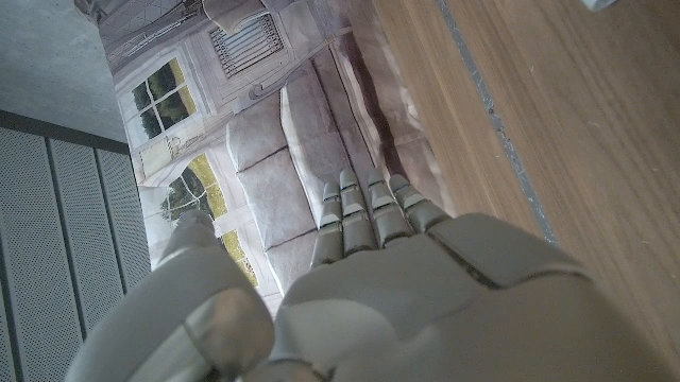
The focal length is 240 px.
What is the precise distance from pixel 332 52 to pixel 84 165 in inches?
58.57

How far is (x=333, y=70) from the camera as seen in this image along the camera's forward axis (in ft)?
1.829

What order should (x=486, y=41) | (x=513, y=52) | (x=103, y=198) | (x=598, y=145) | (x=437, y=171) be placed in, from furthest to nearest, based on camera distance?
(x=103, y=198)
(x=437, y=171)
(x=486, y=41)
(x=513, y=52)
(x=598, y=145)

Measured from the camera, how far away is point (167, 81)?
70.9 centimetres

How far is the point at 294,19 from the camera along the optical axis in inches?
25.73

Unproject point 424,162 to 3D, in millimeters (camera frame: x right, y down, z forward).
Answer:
(206, -73, 543)

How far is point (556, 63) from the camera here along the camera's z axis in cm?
18.1

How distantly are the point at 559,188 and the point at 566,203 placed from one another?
14mm

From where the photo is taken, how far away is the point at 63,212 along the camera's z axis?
3.634 ft

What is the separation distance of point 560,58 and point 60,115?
179.9 centimetres

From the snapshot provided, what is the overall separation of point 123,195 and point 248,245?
4.287 ft

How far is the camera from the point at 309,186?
531 millimetres

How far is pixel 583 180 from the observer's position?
19.2cm

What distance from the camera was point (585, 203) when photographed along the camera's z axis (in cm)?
19.8

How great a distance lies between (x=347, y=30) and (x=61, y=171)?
58.91 inches

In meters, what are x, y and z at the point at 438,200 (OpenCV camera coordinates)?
(0.231, 0.005, 0.528)

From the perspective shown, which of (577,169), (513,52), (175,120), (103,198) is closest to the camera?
(577,169)

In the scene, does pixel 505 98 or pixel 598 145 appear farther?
pixel 505 98

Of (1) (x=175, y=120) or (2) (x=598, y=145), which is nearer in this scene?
(2) (x=598, y=145)

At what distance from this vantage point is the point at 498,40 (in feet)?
0.755

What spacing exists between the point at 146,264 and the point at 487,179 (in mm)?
1720

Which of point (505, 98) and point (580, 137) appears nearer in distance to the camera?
point (580, 137)

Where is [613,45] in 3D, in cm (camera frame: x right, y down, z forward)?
(16.7, -8.4, 14.2)
